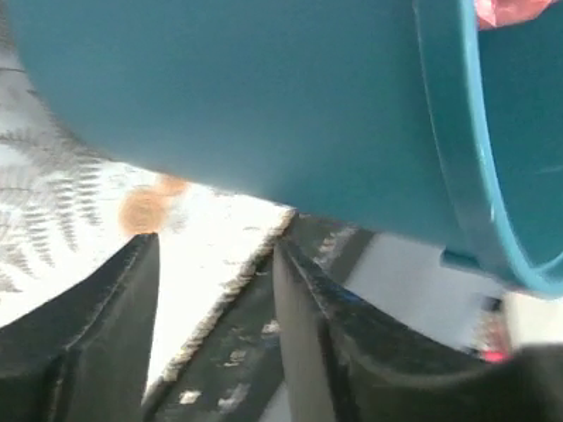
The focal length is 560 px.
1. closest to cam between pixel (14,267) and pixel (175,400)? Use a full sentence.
Comparing how far pixel (14,267) and pixel (175,400) are from the camera, the nearer is pixel (14,267).
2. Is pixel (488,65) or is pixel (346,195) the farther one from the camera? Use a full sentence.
Seen from the camera, of pixel (488,65) and pixel (346,195) the further one is pixel (488,65).
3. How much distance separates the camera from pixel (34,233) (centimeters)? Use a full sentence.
Measured from the camera, pixel (34,233) is 32.9 cm away.
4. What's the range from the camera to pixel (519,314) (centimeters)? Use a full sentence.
Relative to the camera, pixel (519,314) sits at a depth of 103.0 cm.
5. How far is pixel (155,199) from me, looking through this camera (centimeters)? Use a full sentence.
Pixel (155,199) is at a depth of 39.9 cm.
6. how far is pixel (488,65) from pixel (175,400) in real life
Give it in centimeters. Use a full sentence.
The Euclidean distance from pixel (175,400) to pixel (488,65) measures 34.0 cm.
